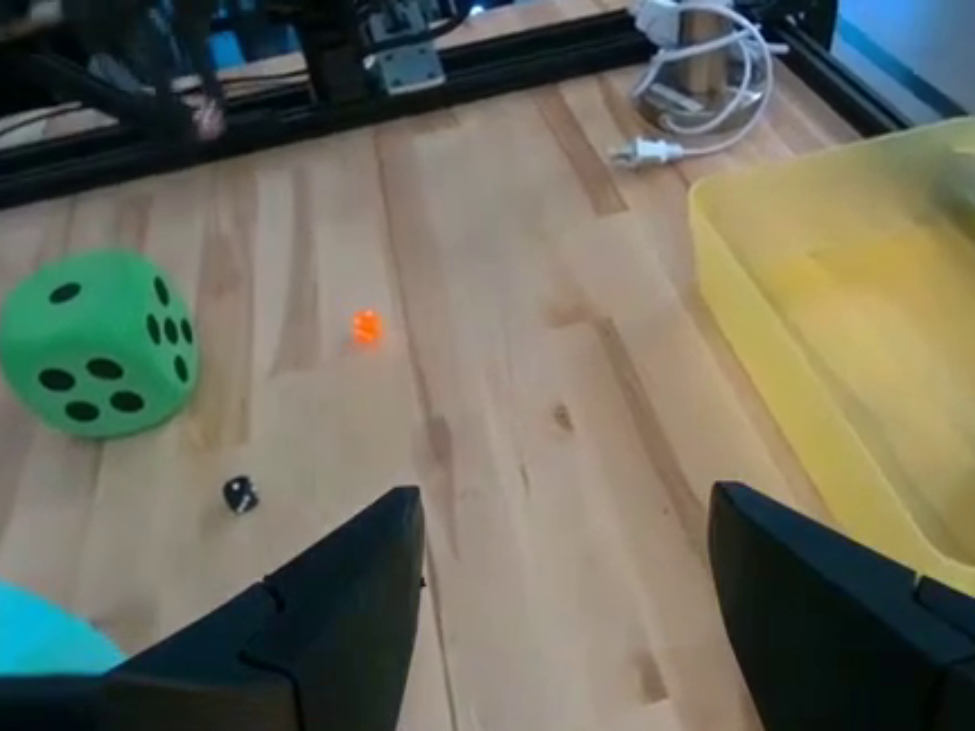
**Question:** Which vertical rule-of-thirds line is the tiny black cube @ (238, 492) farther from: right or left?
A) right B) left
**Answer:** A)

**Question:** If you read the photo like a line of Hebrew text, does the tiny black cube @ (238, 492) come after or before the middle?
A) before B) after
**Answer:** B)

